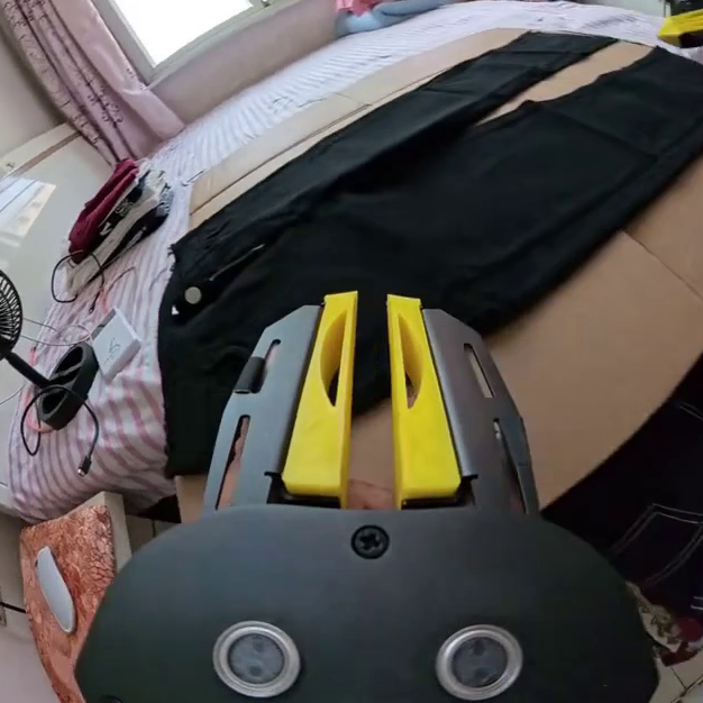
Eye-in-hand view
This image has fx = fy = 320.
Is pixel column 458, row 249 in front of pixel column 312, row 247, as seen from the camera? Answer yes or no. yes
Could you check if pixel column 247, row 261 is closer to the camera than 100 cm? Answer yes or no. yes
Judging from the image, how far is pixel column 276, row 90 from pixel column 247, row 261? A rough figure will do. Measured in 3D, the distance from pixel column 276, row 90 to pixel column 247, row 261 is 160 cm.
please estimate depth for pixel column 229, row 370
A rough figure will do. The camera depth at pixel column 229, row 370 is 36 cm.
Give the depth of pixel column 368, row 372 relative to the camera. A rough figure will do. The distance from the camera to pixel column 368, row 372 is 30 cm.
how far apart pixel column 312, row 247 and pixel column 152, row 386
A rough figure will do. distance from pixel column 312, row 247 to pixel column 152, row 386 is roughly 36 cm
